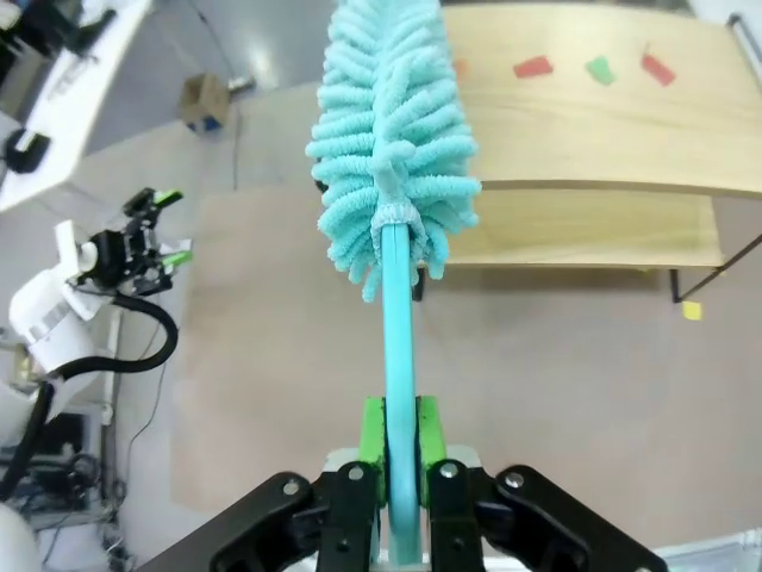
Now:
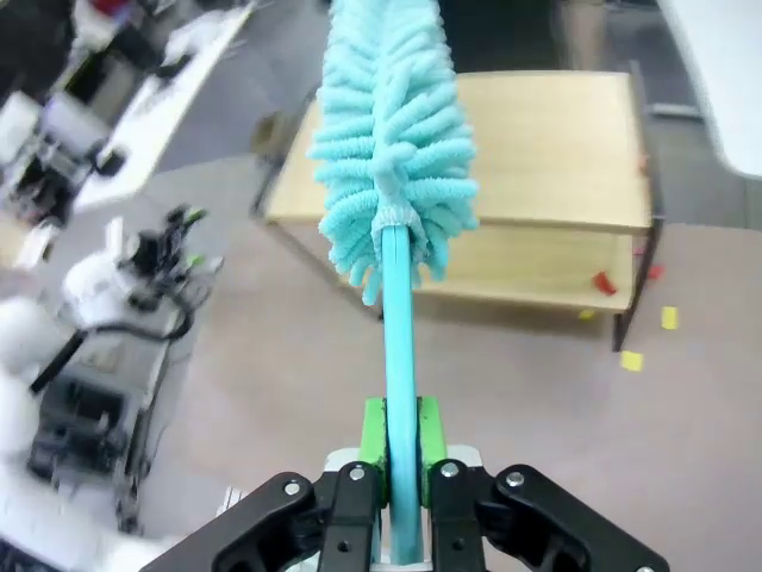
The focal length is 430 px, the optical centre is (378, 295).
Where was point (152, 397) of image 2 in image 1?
[112, 409]
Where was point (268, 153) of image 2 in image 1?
[196, 122]
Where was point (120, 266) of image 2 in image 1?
[78, 285]
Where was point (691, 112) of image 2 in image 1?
hidden
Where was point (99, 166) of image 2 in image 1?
[15, 163]
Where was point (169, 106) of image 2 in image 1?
[89, 81]
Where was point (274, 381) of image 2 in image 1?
[297, 393]
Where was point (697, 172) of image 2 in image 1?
hidden
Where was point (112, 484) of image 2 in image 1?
[92, 517]
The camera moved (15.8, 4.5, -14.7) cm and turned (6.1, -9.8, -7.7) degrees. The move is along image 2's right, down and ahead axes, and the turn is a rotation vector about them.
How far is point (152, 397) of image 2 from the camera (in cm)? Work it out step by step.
Match in image 1: (112, 409)
Lens distortion: too large to triangulate
Estimated depth ≈ 204.8 cm
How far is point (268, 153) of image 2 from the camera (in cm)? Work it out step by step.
Match in image 1: (196, 122)
Lens distortion: too large to triangulate
Estimated depth ≈ 231.4 cm
